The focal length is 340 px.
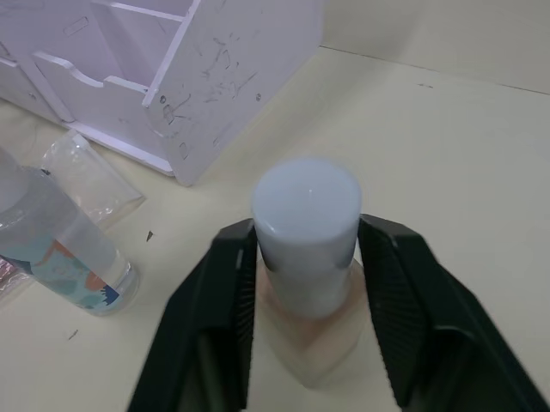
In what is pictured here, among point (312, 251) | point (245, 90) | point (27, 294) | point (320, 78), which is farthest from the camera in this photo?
point (320, 78)

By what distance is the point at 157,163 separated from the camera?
0.216m

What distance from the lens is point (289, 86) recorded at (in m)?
0.270

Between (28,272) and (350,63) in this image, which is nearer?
(28,272)

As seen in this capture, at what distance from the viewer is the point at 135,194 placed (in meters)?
0.213

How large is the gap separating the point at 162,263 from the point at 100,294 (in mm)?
36

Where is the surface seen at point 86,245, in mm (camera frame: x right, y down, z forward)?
(-78, 17, 138)

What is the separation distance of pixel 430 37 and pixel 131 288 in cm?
29.8

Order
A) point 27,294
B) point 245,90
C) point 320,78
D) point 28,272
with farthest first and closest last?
1. point 320,78
2. point 245,90
3. point 27,294
4. point 28,272

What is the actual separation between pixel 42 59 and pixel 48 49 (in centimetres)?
1.7

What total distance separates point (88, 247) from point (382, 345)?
12.0cm

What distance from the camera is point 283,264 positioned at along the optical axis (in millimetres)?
83

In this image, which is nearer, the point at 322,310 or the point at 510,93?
the point at 322,310

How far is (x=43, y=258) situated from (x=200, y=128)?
0.111 metres

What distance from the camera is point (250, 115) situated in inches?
9.69

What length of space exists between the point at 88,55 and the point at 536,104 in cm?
31.6

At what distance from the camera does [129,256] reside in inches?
7.38

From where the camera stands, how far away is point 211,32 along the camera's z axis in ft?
0.583

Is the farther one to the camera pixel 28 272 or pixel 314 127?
pixel 314 127

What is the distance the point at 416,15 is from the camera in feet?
0.996

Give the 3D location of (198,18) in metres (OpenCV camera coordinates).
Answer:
(-0.038, -0.092, 0.166)

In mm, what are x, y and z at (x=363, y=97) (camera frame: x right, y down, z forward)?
(66, -79, 252)

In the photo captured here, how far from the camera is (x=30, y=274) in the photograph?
12.9 cm
